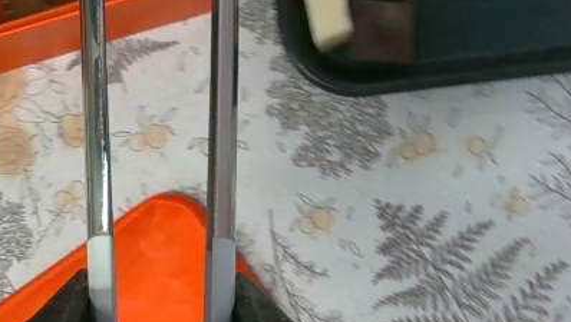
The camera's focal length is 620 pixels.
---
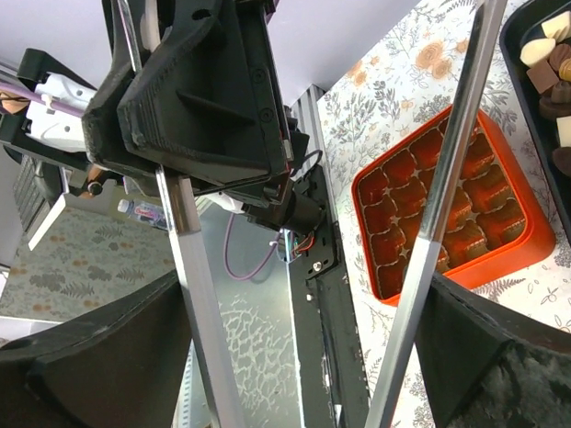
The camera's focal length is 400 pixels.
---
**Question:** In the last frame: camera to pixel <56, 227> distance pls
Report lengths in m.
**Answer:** 2.229 meters

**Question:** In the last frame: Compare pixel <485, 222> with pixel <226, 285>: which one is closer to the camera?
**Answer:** Pixel <485, 222>

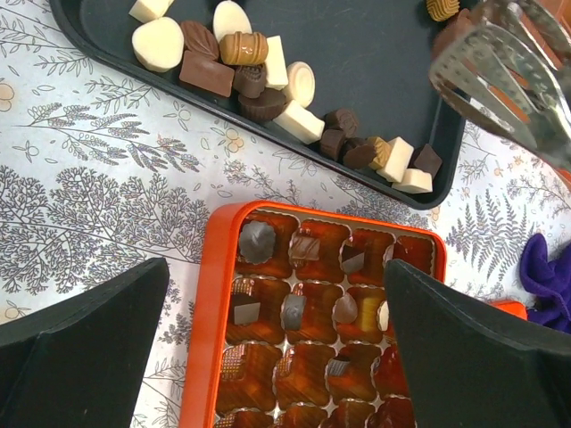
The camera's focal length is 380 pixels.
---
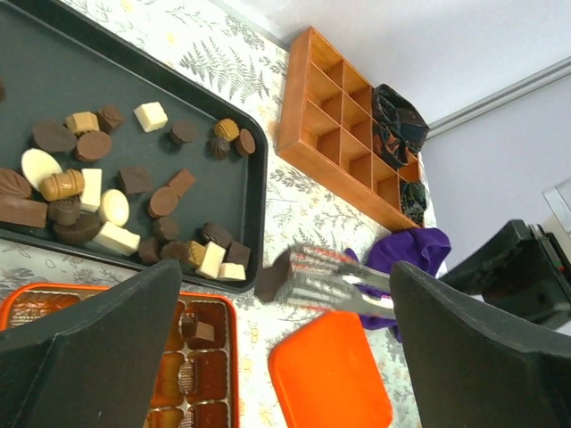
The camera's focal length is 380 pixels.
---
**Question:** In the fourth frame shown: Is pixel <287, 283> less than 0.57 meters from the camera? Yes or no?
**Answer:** Yes

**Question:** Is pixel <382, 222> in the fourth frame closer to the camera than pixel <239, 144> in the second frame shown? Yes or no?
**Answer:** No

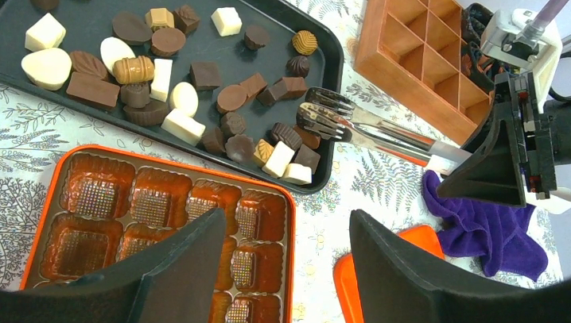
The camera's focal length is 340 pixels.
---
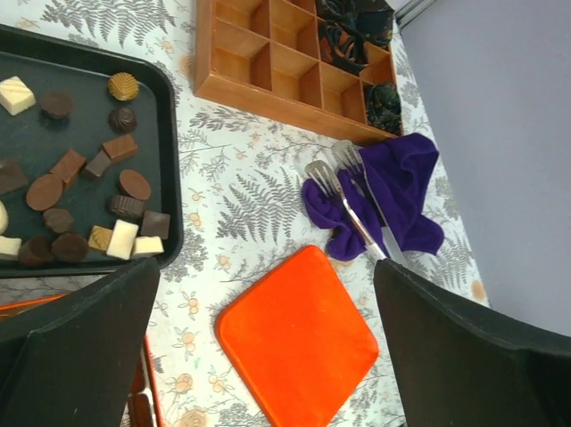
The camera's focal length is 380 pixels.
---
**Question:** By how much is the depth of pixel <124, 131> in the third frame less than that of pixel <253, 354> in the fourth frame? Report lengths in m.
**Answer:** 0.177 meters

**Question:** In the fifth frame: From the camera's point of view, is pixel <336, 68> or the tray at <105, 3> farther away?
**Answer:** Pixel <336, 68>

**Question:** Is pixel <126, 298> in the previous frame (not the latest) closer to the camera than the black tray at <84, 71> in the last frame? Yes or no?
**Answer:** Yes

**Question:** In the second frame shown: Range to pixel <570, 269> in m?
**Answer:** 0.343 meters

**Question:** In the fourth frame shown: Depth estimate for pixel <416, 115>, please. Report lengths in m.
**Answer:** 0.755 meters

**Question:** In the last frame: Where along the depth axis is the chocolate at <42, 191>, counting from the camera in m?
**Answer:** 0.337 meters

